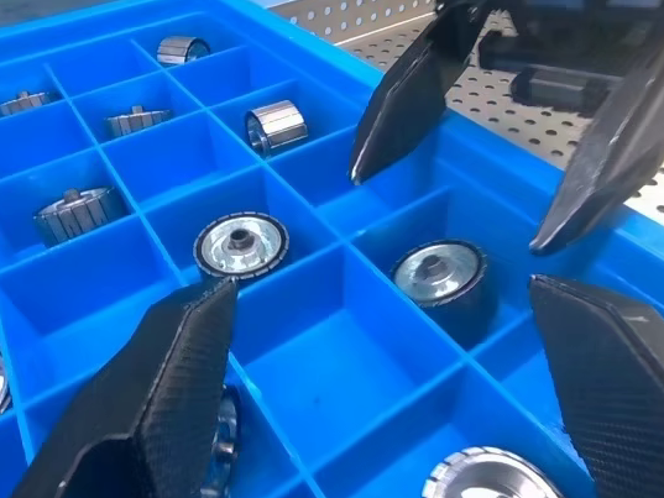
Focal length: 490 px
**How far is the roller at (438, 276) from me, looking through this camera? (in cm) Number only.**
17.2

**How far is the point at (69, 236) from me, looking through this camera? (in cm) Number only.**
20.4

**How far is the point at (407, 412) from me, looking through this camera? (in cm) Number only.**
13.5

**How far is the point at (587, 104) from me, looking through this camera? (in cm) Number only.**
16.4

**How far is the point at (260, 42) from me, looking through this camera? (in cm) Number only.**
27.7

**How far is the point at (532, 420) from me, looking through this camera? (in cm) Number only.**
12.6

